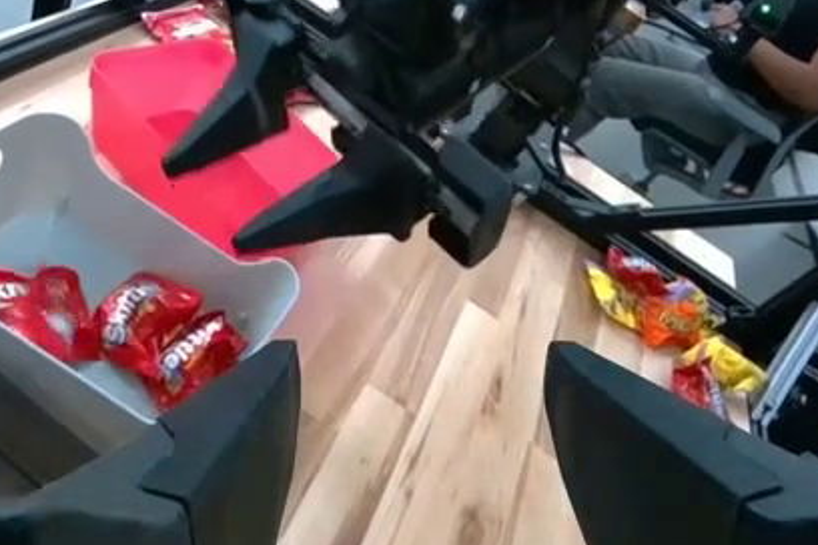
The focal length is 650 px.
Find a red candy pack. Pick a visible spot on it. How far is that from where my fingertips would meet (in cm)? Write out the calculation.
Where the fingertips would meet: pixel (431, 375), depth: about 11.0 cm
Red candy pack: pixel (203, 349), depth: about 38.6 cm
Forward = object depth - fingertip depth = 38.6 - 11.0 = 27.6 cm
Right of the fingertips: about -11.0 cm
Down from the fingertips: about 3.3 cm
Straight-line distance = sqrt(forward^2 + right^2 + down^2) = sqrt(27.6^2 + (-11.0)^2 + 3.3^2) = 29.9 cm
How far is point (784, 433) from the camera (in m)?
0.759
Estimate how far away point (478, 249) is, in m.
0.276
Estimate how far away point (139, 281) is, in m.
0.417
